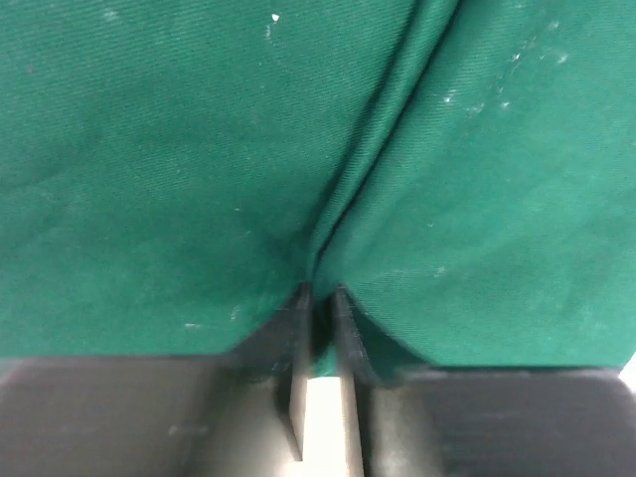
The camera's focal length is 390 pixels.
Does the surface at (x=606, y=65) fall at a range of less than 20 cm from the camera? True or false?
true
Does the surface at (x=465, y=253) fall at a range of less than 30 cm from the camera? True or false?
true
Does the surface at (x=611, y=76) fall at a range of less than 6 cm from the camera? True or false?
false
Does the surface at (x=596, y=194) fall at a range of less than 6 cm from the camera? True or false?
false
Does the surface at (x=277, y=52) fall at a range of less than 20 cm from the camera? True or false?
true
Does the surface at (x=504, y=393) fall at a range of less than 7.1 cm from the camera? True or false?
true
